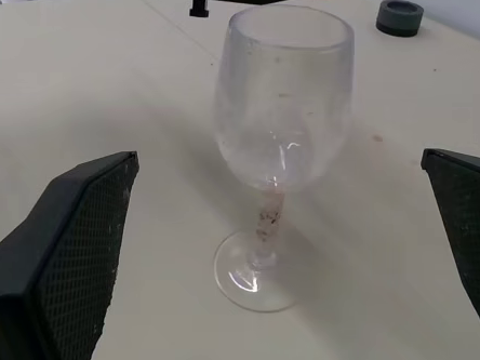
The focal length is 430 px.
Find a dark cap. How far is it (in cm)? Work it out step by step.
Position in the image: (399, 18)
Edges: (378, 13), (420, 23)
Apparent size = √((420 − 378)² + (23 − 13)²) = 43 px
Real size ≈ 6.3 cm
Depth = focal length × real size / apparent size = 430 × 6.3 / 43 = 63.0 cm
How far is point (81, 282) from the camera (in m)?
0.069
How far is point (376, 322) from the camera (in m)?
0.267
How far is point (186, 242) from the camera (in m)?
0.308
